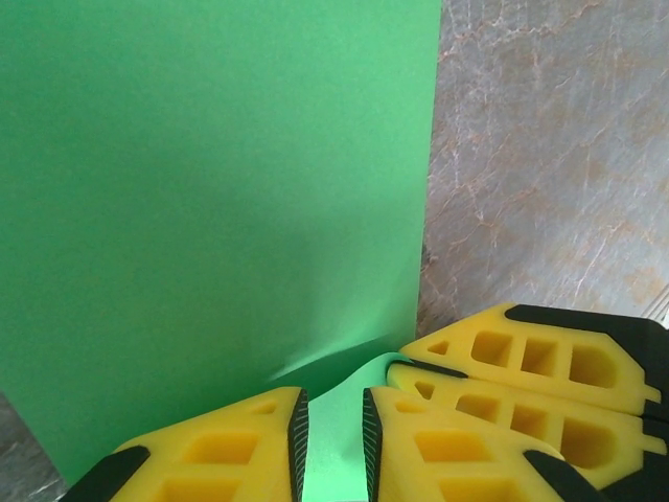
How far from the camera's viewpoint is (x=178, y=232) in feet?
0.232

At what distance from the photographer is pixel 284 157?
0.259ft

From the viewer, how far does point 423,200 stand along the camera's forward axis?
11.3cm

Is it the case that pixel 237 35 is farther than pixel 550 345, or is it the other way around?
pixel 550 345

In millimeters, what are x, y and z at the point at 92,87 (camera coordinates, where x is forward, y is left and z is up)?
(56, 32, 22)

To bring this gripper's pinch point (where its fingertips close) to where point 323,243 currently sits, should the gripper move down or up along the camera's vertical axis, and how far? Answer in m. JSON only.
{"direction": "up", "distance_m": 0.037}

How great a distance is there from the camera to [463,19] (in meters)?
0.098

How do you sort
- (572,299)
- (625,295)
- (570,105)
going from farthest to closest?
(625,295)
(572,299)
(570,105)

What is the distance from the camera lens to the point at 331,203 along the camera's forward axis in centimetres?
9.1

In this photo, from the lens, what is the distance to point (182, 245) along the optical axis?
0.072 meters

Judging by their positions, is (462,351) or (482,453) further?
(462,351)

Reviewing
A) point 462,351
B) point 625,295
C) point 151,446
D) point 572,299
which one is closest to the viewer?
point 151,446

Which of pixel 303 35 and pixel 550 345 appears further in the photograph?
pixel 550 345

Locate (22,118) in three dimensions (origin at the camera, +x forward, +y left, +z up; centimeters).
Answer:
(5.2, 3.9, 1.7)

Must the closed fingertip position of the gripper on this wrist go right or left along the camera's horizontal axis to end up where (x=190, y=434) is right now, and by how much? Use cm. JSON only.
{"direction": "left", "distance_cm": 2.4}

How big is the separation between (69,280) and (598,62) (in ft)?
0.609

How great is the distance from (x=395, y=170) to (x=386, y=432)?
6.0 cm

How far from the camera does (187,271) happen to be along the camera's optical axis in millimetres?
74

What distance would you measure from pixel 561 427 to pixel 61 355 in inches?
4.16

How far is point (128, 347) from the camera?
7.2 centimetres

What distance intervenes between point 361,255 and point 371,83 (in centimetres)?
4.0

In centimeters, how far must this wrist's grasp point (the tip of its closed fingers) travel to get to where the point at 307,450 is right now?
2.9

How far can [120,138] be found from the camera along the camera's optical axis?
60mm

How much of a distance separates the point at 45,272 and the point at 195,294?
0.024 metres

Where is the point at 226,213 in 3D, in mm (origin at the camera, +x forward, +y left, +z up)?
(75, 19, 7)

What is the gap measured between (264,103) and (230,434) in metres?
0.058

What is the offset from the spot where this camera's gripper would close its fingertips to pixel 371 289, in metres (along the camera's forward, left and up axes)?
(0.017, -0.010, 0.025)
